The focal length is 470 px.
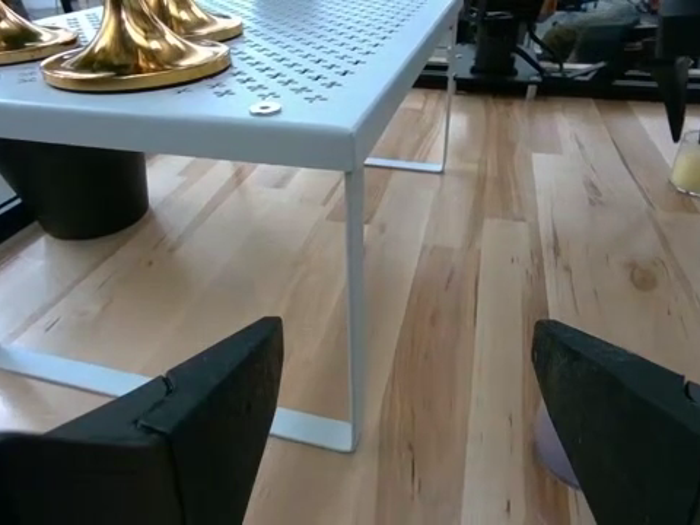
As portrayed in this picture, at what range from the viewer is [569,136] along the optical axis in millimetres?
521

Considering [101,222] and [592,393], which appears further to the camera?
[101,222]

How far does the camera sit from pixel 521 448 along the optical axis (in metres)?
0.22

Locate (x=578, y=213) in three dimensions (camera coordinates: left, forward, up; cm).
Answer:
(-19.2, 38.7, 4.1)

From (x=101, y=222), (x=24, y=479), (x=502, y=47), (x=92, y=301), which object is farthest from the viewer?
(x=502, y=47)

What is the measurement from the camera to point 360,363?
20.4 cm

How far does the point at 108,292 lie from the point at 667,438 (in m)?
0.34

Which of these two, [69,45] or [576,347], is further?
[69,45]

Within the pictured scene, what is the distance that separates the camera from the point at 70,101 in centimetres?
16.0

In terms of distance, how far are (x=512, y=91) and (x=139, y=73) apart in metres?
0.59

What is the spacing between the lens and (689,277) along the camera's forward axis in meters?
0.31

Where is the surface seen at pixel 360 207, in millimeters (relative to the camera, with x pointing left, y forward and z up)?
(-4, 158, 18)

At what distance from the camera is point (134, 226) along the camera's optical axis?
0.40 meters

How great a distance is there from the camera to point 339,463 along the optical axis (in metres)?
0.22

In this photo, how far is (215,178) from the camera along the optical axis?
0.47 m

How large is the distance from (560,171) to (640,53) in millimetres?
117

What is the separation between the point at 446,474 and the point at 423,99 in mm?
529

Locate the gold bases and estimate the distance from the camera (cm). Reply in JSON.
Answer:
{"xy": [123, 43], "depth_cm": 17.1}
